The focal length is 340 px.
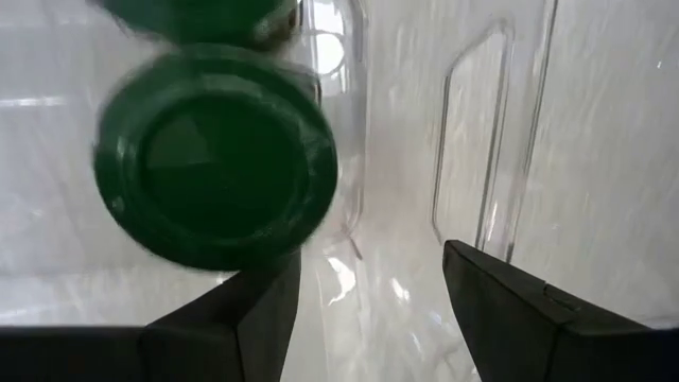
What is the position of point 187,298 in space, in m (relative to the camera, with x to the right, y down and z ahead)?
(-0.087, 0.059, 0.192)

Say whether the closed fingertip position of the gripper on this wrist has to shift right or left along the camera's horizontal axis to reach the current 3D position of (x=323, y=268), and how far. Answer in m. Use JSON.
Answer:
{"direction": "left", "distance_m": 0.022}

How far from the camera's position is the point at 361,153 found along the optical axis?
0.600ft

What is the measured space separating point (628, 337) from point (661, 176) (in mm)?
261

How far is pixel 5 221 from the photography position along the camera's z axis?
0.521ft

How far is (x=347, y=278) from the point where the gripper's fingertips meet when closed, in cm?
10.5

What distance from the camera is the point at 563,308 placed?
0.064m

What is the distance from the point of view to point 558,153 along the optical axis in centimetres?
20.9

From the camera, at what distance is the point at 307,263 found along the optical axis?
20.0cm

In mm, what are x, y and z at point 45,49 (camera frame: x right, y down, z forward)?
(-122, -60, 140)

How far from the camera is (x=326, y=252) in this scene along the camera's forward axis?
200mm

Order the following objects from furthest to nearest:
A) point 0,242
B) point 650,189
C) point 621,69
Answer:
point 650,189, point 621,69, point 0,242

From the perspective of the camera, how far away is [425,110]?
0.182m

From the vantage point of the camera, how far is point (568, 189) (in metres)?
0.220

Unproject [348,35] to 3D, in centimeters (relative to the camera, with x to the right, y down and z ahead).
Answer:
(0.3, -7.5, 16.1)

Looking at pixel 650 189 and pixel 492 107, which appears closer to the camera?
pixel 492 107

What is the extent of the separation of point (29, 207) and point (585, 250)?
1.087 feet

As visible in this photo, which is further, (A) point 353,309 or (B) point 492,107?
(A) point 353,309

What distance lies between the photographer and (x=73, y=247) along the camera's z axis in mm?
169

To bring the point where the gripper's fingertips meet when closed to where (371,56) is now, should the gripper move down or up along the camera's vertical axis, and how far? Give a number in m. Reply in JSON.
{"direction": "up", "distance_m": 0.086}

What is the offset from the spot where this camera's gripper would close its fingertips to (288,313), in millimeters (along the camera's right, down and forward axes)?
(-24, 12, -19)

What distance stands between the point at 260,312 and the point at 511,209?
0.192 meters

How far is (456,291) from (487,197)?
129mm

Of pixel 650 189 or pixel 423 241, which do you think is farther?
pixel 650 189

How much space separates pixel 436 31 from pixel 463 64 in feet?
0.073

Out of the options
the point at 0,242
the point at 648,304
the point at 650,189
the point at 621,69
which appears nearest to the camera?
the point at 0,242

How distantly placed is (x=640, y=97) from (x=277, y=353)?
0.827ft
